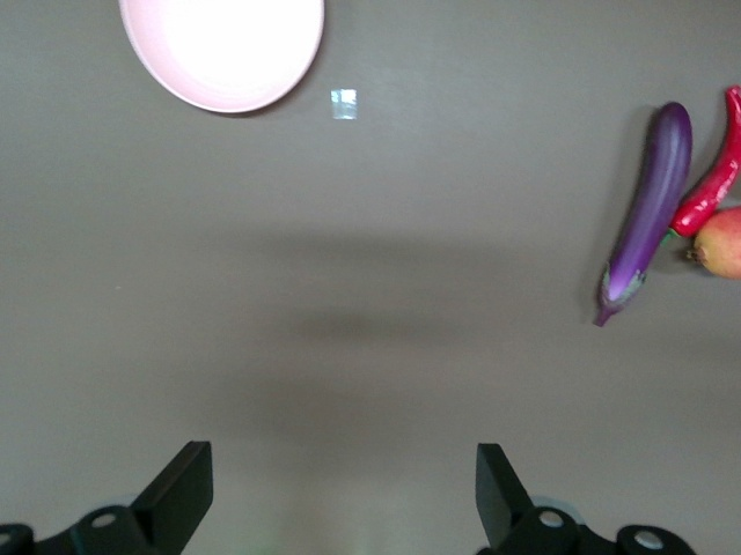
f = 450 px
- how long is the eggplant
Answer in centimetres. No need to be exact.
= 22
